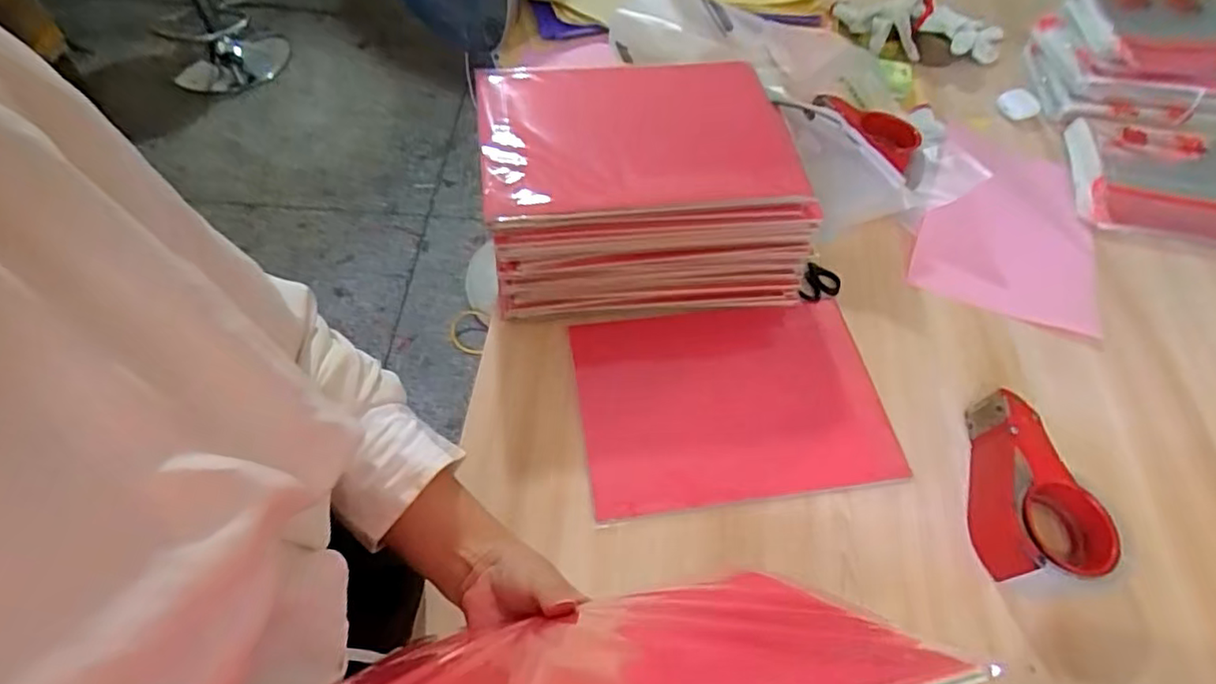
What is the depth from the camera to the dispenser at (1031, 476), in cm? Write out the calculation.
Opposite edges: (973, 404), (1099, 578)
Physical size parallel to the image plane ~ 18.8 cm
Size in pixels = sqrt((1099 - 973)**2 + (578 - 404)**2) = 215 px
Focal length ~ 630 px
Distance = focal length * physical size / size in pixels = 630 * 18.8 / 215 = 55.1 cm
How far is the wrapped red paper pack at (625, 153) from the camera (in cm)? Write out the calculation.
Opposite edges: (480, 149), (787, 127)
Physical size parallel to the image plane ~ 33.0 cm
Size in pixels = sqrt((787 - 480)**2 + (149 - 127)**2) = 308 px
Distance = focal length * physical size / size in pixels = 630 * 33.0 / 308 = 67.5 cm
